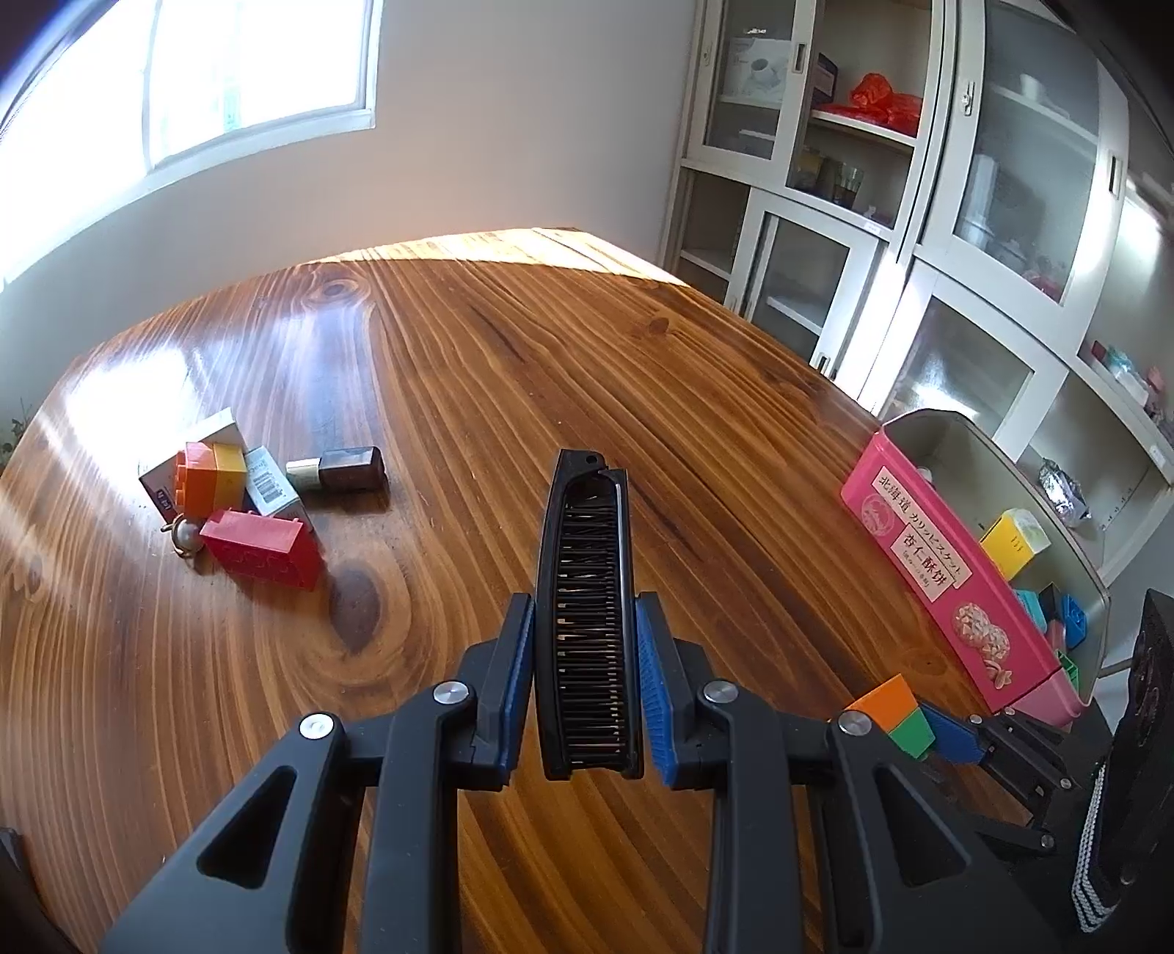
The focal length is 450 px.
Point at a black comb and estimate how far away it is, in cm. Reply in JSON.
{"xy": [585, 607], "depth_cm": 11.8}
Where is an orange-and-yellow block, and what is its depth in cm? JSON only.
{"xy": [210, 472], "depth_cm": 18.2}
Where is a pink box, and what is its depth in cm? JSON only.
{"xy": [960, 610], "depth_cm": 19.3}
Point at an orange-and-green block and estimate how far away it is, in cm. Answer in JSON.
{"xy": [890, 704], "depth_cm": 14.3}
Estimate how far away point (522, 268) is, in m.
0.537
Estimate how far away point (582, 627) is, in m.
0.115
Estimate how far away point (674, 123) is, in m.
1.108
